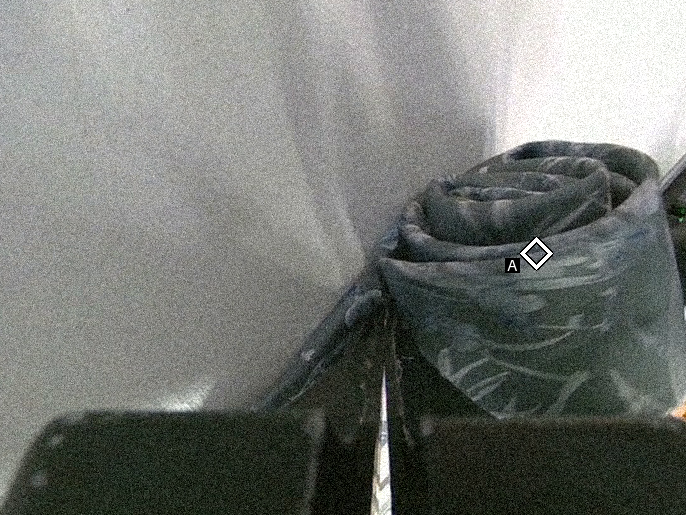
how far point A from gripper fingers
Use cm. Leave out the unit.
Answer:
5.9
